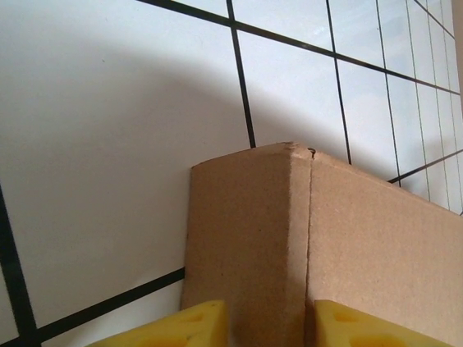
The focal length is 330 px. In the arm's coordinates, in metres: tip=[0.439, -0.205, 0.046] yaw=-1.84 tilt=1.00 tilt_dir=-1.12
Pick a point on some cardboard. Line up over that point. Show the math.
Cardboard: at (292, 227)
Going straight down, the gripper lands at: (265, 316)
Gap right in the picture: about -0.003 m
Gap up in the picture: about 0.025 m
Picture right, in the arm's axes = (cos(yaw), sin(yaw)) = (cos(-1.84), sin(-1.84)) = (-0.266, -0.964)
Picture up, in the arm's axes = (-sin(yaw), cos(yaw)) = (0.964, -0.266)
Move = gap right * picture right + gap up * picture up = -0.003 * (-0.266, -0.964) + 0.025 * (0.964, -0.266) = (0.025, -0.004) m
Goal = tip + move = (0.439, -0.205) + (0.025, -0.004) = (0.464, -0.209) m
Length of the move = sqrt(0.025^2 + (-0.004)^2) = 0.025 m
Already lined up (within 0.02 m)? 0.025 >= 0.02, so no
